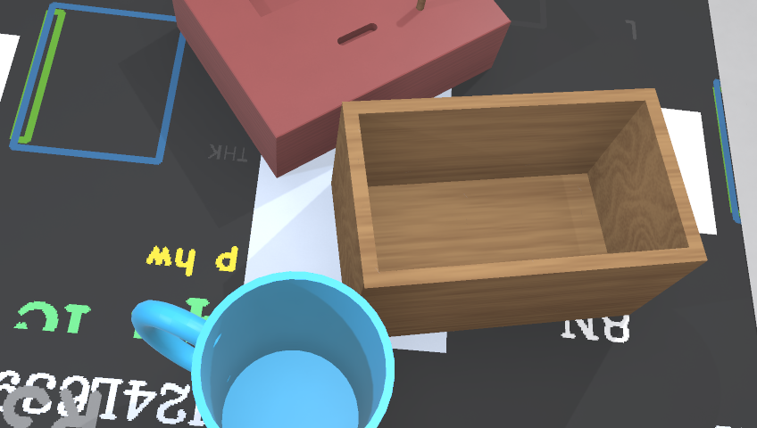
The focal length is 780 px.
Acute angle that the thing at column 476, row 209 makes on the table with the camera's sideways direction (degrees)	7
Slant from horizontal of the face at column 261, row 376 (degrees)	0
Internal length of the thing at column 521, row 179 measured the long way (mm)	134
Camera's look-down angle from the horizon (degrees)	65
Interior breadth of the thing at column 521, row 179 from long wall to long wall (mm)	73
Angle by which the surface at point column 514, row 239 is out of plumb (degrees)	90
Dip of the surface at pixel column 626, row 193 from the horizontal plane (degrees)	90
